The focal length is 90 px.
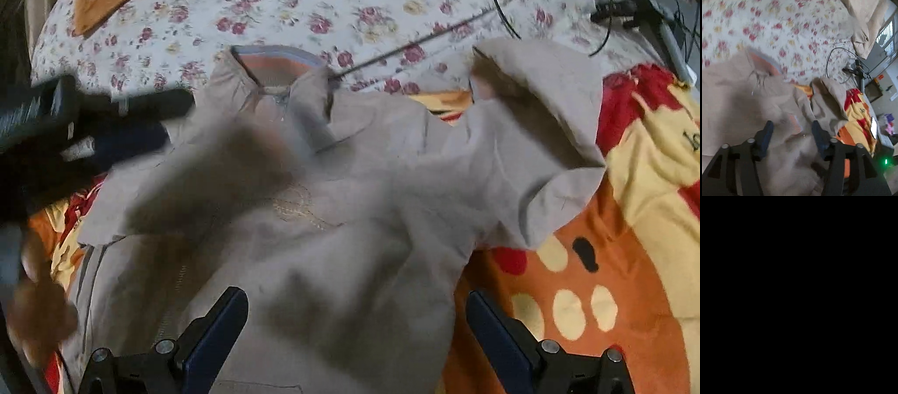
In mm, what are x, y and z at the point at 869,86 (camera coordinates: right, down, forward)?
(2863, -467, 3022)

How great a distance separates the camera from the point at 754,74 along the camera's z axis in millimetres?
240

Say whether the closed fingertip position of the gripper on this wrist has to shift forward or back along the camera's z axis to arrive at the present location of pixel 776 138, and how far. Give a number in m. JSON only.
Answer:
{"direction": "forward", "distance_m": 0.079}

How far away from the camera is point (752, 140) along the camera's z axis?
0.242 feet

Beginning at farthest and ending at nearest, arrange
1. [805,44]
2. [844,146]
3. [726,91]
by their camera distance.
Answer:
[805,44], [726,91], [844,146]

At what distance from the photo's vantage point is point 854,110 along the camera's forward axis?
0.43 m

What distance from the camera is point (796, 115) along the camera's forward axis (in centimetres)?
29.1

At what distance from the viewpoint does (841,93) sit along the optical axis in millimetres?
407

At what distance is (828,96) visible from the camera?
41.4cm

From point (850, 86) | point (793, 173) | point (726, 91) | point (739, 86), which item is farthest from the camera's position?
point (850, 86)

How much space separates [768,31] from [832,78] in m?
0.42

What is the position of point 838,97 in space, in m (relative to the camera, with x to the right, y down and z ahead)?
(0.155, -0.001, 0.357)

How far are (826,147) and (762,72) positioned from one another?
0.27 metres

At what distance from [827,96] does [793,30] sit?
12.54 inches

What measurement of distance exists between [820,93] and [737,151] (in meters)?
0.40

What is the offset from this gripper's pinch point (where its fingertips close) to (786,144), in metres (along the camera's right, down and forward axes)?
(-0.022, 0.079, 0.078)

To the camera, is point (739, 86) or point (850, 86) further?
point (850, 86)

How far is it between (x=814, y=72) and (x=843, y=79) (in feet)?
0.90

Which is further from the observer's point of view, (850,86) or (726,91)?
(850,86)

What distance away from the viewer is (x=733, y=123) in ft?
0.55

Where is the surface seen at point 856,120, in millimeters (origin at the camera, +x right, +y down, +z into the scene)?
(306, 117, 420)

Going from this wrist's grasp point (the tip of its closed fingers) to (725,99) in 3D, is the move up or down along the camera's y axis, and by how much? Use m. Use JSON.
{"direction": "up", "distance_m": 0.031}

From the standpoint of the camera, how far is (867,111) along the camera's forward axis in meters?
0.45

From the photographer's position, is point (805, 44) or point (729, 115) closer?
point (729, 115)

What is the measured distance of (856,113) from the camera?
428mm

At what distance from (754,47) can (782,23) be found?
0.460 ft

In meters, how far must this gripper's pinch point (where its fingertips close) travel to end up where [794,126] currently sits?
0.14
